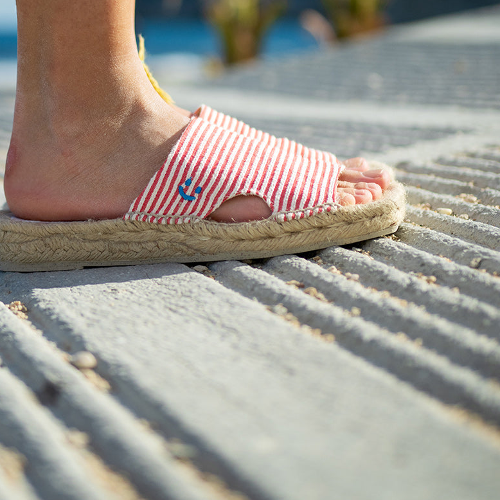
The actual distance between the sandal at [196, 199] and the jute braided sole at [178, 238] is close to 26 mm.
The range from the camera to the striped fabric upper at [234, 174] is 589 mm.
